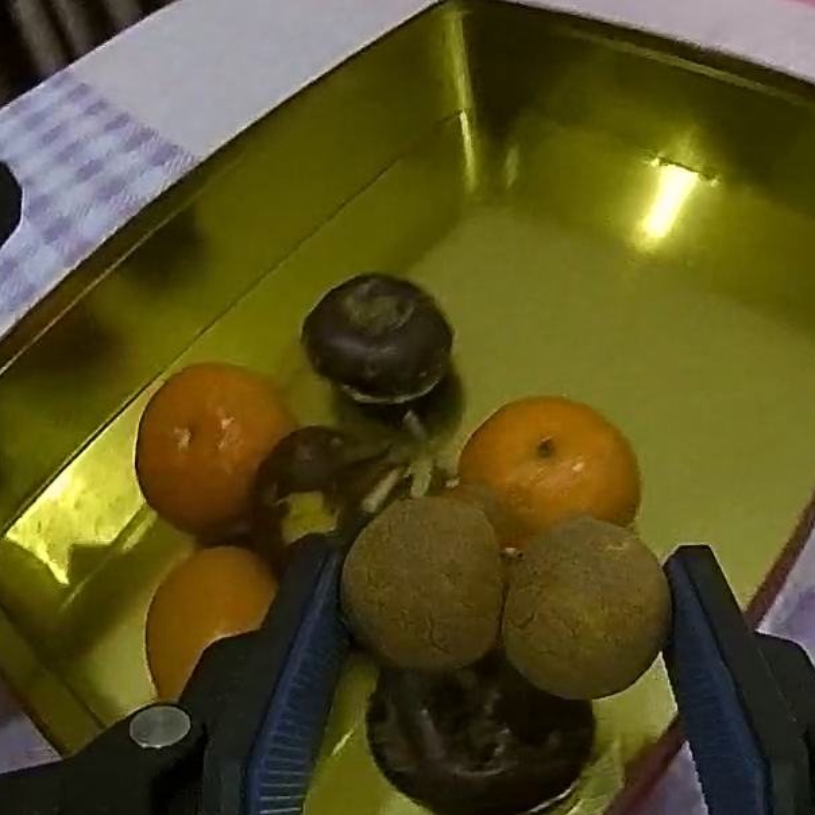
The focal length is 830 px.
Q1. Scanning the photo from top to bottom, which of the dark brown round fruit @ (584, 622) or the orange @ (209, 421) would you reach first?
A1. the orange

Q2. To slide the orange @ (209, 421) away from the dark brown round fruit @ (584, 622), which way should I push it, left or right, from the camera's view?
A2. left

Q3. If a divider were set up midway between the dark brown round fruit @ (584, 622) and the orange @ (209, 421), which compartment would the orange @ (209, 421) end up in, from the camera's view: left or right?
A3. left

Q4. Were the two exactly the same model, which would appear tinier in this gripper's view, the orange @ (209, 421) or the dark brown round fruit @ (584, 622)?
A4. the orange

